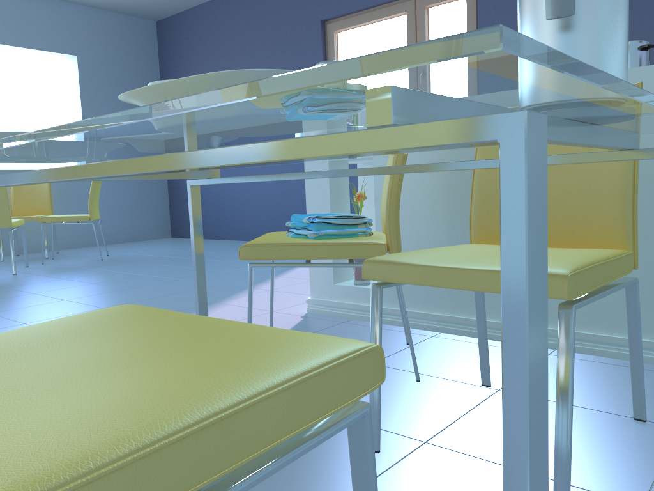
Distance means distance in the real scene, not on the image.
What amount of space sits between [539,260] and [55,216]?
191 inches

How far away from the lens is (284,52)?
208 inches

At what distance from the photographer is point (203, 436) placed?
1.16 feet

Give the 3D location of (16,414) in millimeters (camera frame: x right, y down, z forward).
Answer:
(-209, 114, 382)

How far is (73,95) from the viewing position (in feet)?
19.6

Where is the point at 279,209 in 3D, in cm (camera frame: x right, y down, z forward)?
(-47, -35, 554)

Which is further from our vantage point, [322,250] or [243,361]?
[322,250]

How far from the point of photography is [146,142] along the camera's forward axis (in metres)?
0.65

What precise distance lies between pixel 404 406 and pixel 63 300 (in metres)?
2.22

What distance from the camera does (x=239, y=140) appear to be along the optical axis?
681 mm

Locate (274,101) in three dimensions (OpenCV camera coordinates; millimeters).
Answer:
(-37, -100, 396)

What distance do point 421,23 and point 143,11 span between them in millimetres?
3356

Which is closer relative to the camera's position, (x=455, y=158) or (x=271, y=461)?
(x=271, y=461)

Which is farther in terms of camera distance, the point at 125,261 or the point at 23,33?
the point at 23,33

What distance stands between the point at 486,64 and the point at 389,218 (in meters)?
1.16

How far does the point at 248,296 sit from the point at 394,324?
77 centimetres

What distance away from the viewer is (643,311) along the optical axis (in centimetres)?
156

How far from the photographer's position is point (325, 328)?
2.09 m

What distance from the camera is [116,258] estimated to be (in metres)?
4.77

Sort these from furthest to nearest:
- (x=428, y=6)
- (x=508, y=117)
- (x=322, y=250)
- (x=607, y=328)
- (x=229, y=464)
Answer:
(x=428, y=6)
(x=607, y=328)
(x=322, y=250)
(x=229, y=464)
(x=508, y=117)

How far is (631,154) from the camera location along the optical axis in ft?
2.72

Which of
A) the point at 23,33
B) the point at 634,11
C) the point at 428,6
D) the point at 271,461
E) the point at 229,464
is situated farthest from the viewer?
the point at 23,33

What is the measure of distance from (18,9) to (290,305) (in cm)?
471
